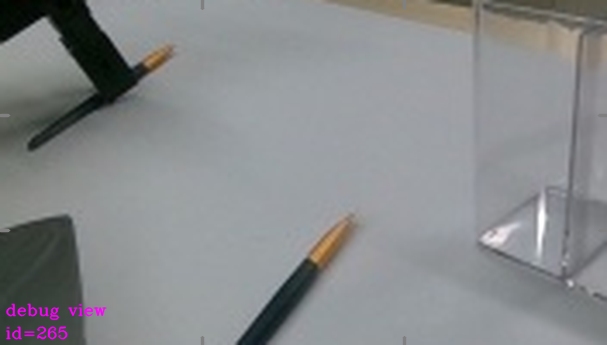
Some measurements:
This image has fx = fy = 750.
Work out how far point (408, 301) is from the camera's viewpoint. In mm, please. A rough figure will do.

269mm

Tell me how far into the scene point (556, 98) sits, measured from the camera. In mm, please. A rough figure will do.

237mm

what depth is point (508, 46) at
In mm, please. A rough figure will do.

244mm

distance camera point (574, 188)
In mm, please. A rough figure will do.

245mm

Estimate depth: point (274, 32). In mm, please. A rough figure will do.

552mm

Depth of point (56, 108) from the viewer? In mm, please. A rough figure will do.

467mm

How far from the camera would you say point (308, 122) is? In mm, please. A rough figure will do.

412mm

